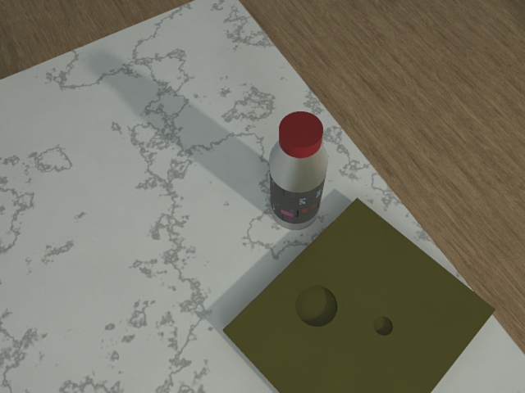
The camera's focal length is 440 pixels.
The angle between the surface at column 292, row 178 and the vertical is 20°.
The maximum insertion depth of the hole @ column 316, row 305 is 0.2 in.
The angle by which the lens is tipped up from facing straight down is 27°.
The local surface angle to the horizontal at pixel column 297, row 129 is 0°.
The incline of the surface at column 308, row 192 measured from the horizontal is 90°.
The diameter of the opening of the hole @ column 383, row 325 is 0.6 in.
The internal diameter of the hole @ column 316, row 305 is 1.3 in.
